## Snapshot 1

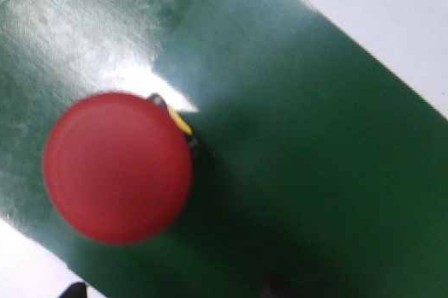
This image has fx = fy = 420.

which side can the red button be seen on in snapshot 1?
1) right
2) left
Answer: 2) left
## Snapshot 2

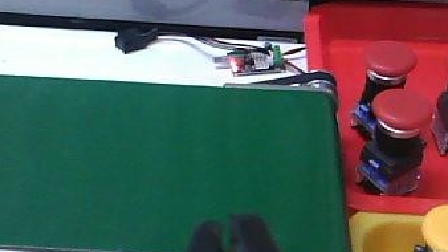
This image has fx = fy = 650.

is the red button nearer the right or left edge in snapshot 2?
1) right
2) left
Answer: 1) right
